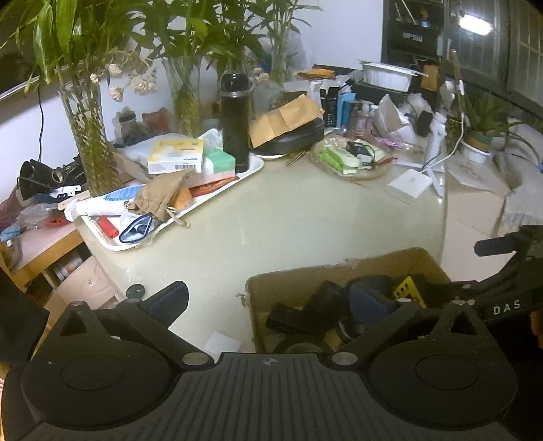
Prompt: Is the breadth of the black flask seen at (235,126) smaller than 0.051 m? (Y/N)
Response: N

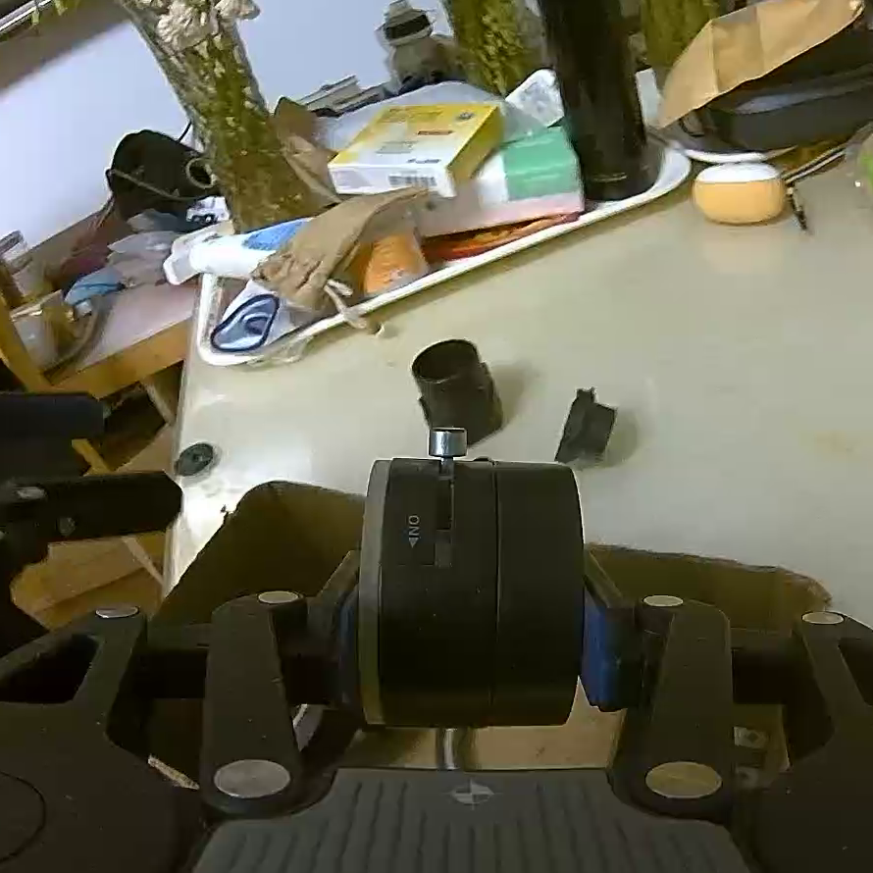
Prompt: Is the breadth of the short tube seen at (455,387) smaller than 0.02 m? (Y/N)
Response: N

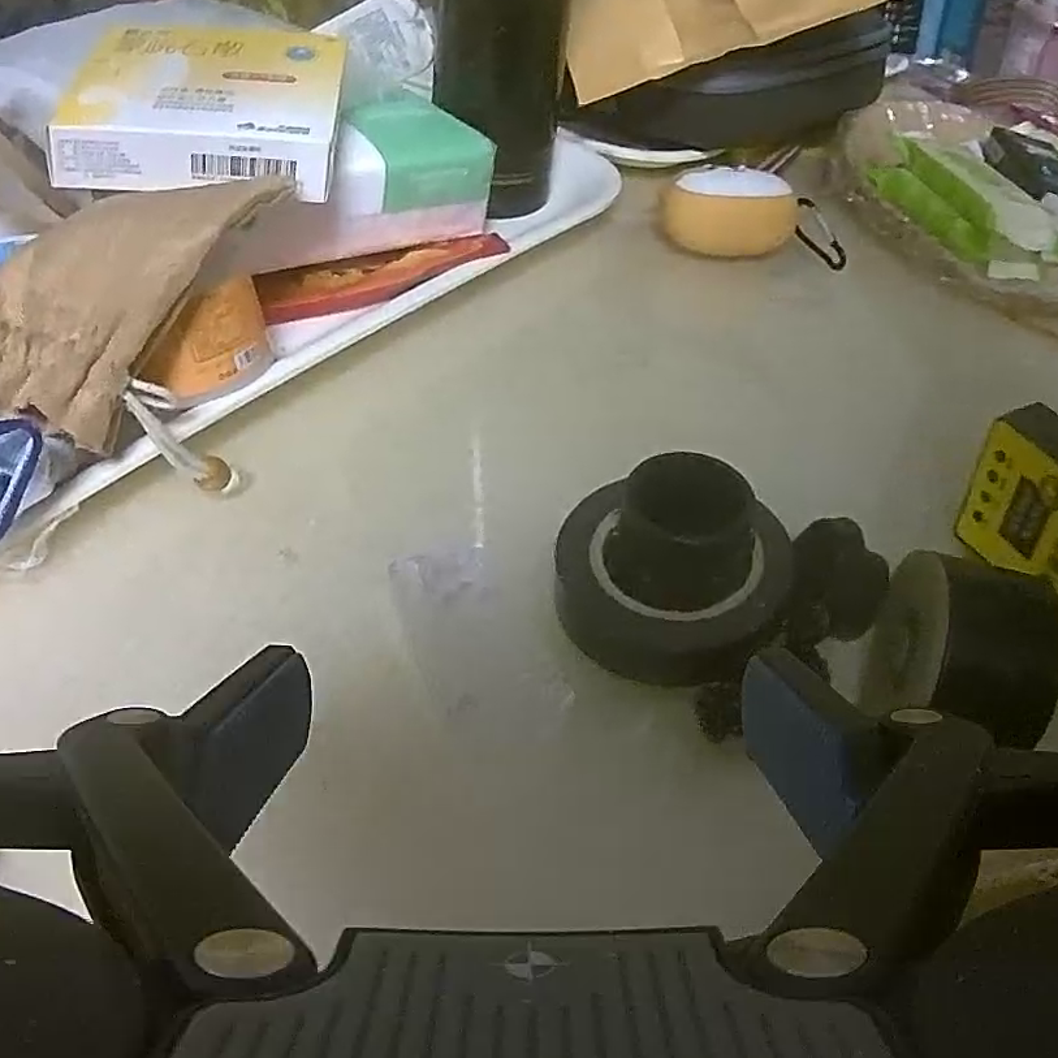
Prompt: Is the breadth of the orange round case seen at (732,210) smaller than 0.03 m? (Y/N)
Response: N

